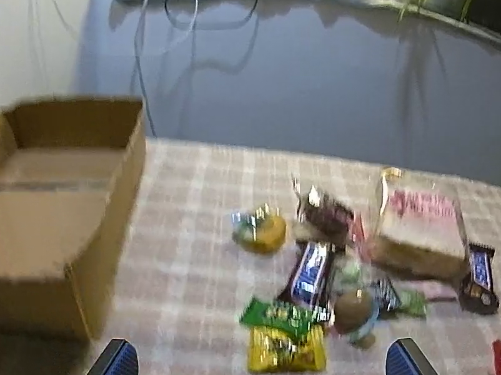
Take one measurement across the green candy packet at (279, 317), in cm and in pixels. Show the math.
Actual size ≈ 4.5 cm
Edges: (246, 307), (312, 327)
Size in the image = √((312 − 246)² + (327 − 307)²) = 69 px
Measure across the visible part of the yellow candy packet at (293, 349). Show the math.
Actual size ≈ 4.6 cm
Edges: (248, 349), (324, 349)
Size in the image = 324 − 248 = 76 px
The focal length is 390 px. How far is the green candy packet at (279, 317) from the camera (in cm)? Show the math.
Depth = focal length × actual size / size in the image = 390 × 4.5 / 69 = 25.4 cm
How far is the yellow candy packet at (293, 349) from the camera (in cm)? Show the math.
Depth = focal length × actual size / size in the image = 390 × 4.6 / 76 = 23.6 cm
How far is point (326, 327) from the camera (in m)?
0.251
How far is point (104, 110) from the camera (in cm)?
36.3
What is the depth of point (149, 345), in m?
0.222
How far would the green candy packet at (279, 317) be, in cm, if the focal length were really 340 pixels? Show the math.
Depth = focal length × actual size / size in the image = 340 × 4.5 / 69 = 22.2 cm
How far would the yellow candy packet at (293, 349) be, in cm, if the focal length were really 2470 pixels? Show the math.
Depth = focal length × actual size / size in the image = 2470 × 4.6 / 76 = 149.5 cm
